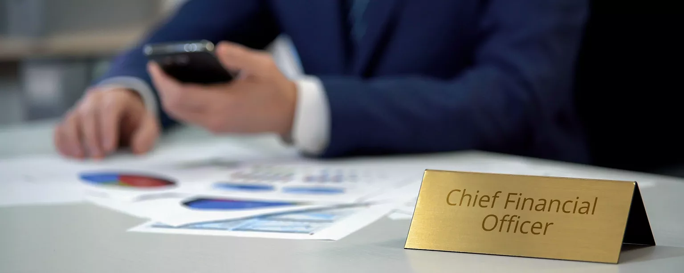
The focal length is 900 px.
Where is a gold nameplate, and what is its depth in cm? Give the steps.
Location: (527, 217)
Edges: (414, 213), (646, 221)
Apparent size = √((646 − 414)² + (221 − 213)²) = 232 px
Real size ≈ 17.2 cm
Distance from the camera = focal length × real size ÷ apparent size = 900 × 17.2 ÷ 232 = 66.7 cm
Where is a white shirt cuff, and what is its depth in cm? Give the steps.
Location: (311, 117)
Edges: (311, 76), (312, 154)
Apparent size = √((312 − 311)² + (154 − 76)²) = 78 px
Real size ≈ 9.7 cm
Distance from the camera = focal length × real size ÷ apparent size = 900 × 9.7 ÷ 78 = 111.9 cm
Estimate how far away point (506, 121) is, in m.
1.212
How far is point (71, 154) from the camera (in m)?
1.208
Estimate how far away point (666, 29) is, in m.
1.248
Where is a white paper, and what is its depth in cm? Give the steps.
Location: (284, 224)
Edges: (131, 230), (393, 206)
Apparent size = √((393 − 131)² + (230 − 206)²) = 263 px
Real size ≈ 22.3 cm
Distance from the camera = focal length × real size ÷ apparent size = 900 × 22.3 ÷ 263 = 76.3 cm
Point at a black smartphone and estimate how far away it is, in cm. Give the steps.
Location: (189, 61)
Edges: (143, 48), (233, 75)
Apparent size = √((233 − 143)² + (75 − 48)²) = 94 px
Real size ≈ 10.6 cm
Distance from the camera = focal length × real size ÷ apparent size = 900 × 10.6 ÷ 94 = 101.5 cm
